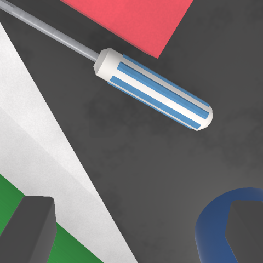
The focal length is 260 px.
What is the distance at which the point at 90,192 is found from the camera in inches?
6.41

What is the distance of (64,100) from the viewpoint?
0.141 metres

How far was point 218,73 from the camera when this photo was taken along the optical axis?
0.471 feet

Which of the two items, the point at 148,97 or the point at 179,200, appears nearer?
the point at 148,97

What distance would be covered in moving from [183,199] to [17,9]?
14.1cm

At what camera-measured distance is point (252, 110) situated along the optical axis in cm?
15.3

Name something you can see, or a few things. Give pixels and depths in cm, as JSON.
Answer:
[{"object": "screwdriver", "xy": [129, 76], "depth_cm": 12.4}]

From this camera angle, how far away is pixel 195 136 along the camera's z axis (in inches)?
6.11

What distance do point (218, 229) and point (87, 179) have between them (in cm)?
8.0

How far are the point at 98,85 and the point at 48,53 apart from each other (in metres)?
0.030

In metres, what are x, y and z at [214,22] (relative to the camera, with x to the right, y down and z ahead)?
(0.042, -0.055, 0.134)

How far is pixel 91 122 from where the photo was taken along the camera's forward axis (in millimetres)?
146

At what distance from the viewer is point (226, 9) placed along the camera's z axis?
0.133 m

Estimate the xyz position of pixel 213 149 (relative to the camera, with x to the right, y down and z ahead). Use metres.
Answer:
(0.049, 0.011, 0.159)

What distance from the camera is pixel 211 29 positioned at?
13.5cm

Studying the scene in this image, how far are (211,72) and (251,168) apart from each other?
0.220ft
